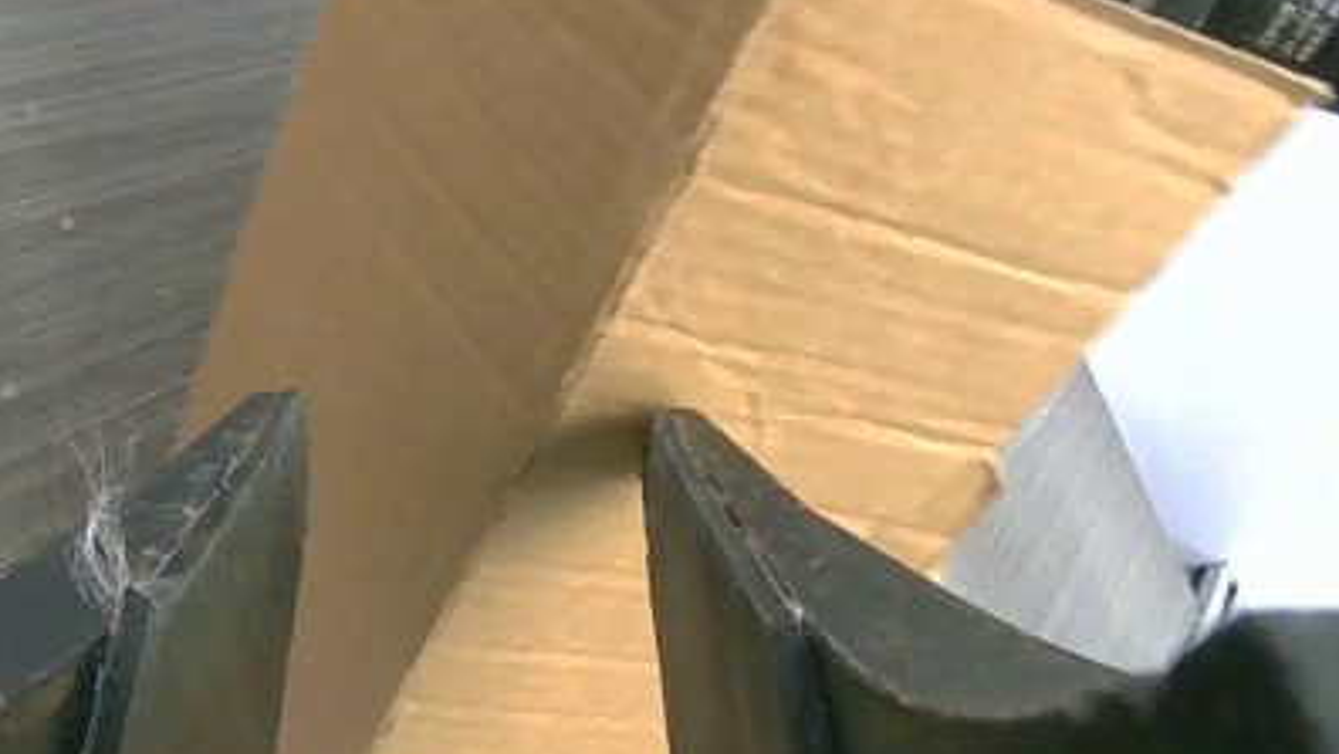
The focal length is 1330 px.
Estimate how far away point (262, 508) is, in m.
0.121
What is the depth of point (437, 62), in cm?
16.1
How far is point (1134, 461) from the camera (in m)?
0.802
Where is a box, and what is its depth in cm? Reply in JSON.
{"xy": [664, 120], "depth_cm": 13.0}
